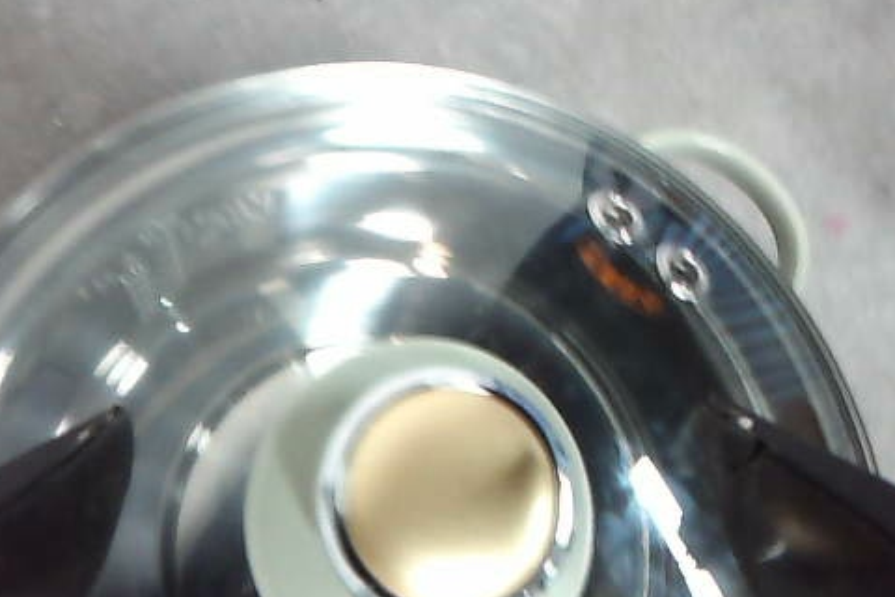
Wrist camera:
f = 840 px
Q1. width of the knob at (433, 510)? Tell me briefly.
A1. The estimated width of the knob at (433, 510) is 3.9 centimeters.

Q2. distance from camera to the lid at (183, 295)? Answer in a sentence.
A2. The photo places the lid at (183, 295) at a depth of 25.2 centimeters.

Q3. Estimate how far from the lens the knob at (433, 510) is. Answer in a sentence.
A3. The distance from the camera to the knob at (433, 510) is 15.0 centimeters.

